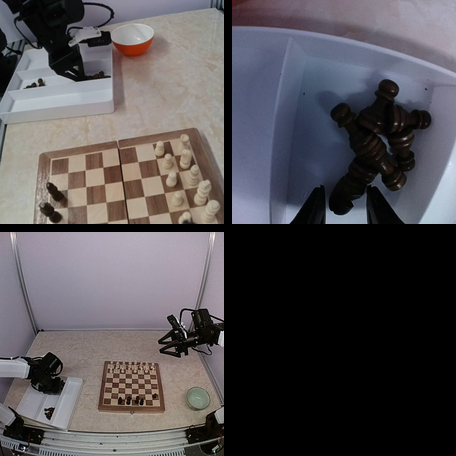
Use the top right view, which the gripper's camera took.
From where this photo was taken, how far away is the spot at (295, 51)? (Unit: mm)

about 65 millimetres

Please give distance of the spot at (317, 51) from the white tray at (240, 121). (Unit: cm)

about 6.5 centimetres

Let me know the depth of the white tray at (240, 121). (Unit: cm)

about 9.0 centimetres

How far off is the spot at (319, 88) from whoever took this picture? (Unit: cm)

about 8.9 centimetres

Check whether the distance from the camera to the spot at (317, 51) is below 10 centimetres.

yes

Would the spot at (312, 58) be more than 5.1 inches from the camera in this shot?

no

